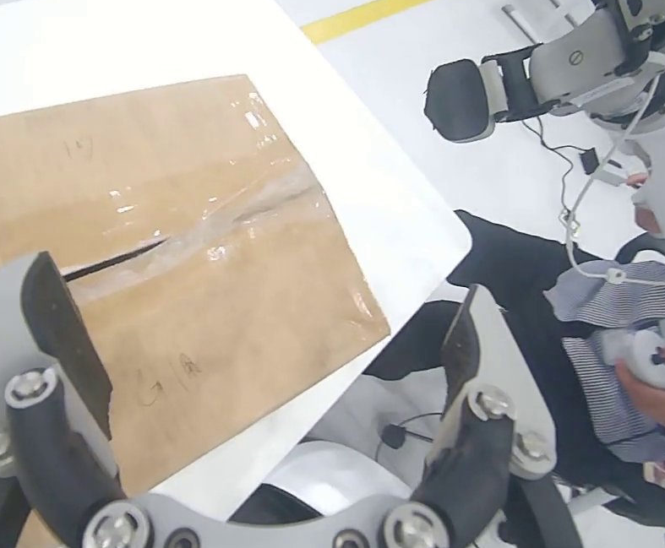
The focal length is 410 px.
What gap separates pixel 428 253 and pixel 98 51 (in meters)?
0.500

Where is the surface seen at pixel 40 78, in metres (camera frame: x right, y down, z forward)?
(-0.323, -0.218, 0.399)

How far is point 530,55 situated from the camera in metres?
0.293

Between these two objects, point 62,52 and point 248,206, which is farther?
point 62,52

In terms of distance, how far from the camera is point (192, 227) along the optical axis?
24.8 cm

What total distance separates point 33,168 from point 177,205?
3.39 inches

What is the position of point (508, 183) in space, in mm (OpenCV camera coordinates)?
(773, -400, 1882)

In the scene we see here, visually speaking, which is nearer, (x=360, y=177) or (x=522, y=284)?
(x=360, y=177)

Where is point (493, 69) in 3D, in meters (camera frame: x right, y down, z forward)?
(0.113, -0.143, 0.293)

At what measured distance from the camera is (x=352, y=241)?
0.532 meters

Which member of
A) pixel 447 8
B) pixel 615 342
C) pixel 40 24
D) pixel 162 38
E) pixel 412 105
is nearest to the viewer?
pixel 40 24

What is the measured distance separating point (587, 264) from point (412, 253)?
45.7cm

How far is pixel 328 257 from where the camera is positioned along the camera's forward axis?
29.6cm

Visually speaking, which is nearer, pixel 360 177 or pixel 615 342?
pixel 360 177

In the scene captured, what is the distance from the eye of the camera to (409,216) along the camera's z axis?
1.949 feet

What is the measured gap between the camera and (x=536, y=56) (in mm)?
288

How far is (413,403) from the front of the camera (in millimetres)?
1280

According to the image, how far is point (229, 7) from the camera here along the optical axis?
570 millimetres

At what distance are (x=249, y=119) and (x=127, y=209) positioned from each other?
0.122m

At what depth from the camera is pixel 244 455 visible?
393 mm

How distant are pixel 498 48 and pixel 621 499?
7.377ft

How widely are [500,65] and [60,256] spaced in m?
0.313

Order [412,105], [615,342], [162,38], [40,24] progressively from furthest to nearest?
[412,105], [615,342], [162,38], [40,24]
